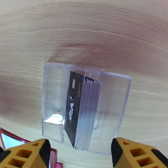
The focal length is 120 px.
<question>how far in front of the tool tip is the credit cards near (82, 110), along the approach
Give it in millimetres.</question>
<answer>Estimated 34 mm.</answer>
